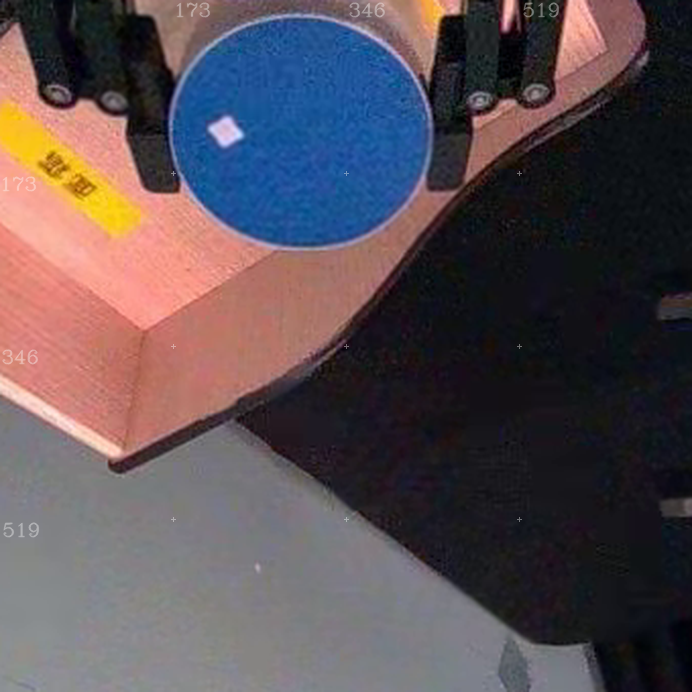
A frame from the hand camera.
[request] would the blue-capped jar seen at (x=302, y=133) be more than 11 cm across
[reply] nope
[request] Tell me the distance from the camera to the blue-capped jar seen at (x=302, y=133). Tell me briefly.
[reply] Roughly 14.1 cm.
